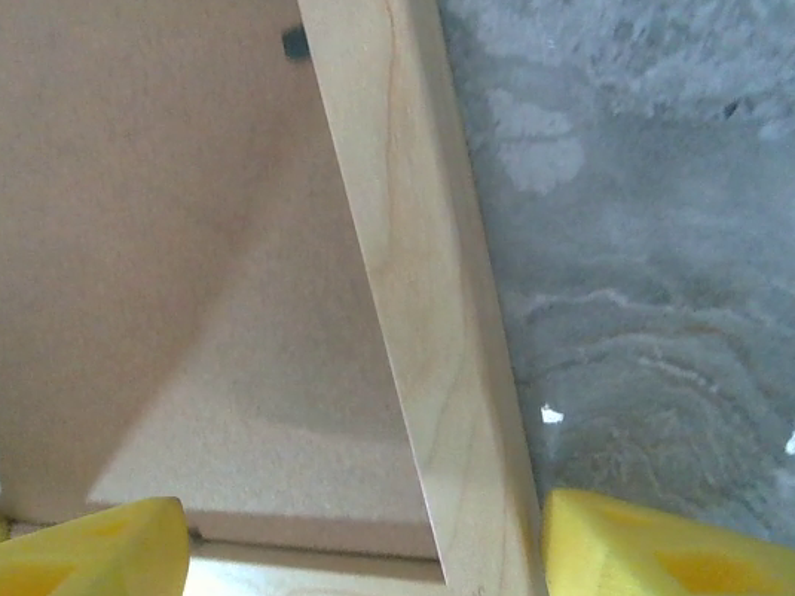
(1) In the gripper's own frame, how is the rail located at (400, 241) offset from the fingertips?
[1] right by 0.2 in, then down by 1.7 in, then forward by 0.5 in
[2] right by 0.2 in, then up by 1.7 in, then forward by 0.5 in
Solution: [2]
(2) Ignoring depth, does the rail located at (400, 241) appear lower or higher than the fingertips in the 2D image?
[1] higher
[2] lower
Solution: [1]
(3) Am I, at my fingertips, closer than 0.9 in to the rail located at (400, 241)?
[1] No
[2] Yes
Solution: [1]
